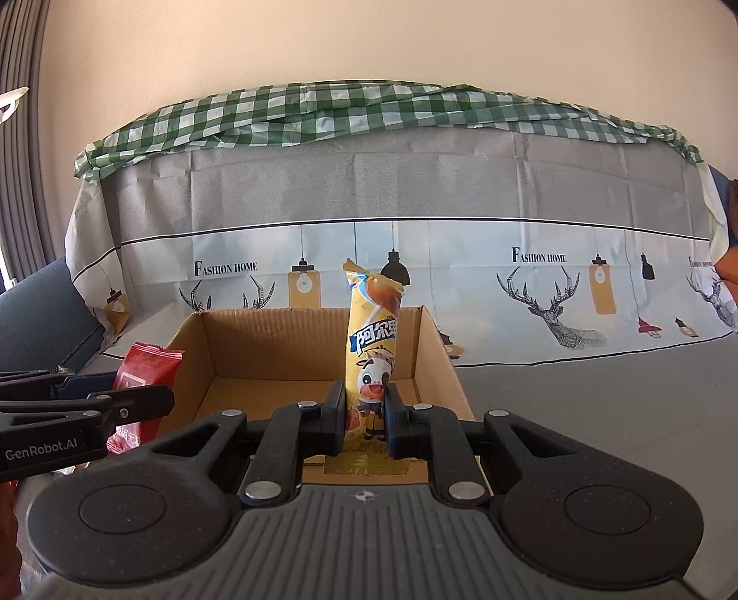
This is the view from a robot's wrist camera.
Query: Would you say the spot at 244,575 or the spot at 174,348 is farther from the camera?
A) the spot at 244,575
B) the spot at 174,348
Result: B
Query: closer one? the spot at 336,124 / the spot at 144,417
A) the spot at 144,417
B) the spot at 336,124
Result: A
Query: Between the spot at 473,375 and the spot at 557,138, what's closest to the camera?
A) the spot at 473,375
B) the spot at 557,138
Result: A
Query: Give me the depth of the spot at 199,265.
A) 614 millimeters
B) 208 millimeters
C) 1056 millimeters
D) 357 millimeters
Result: A
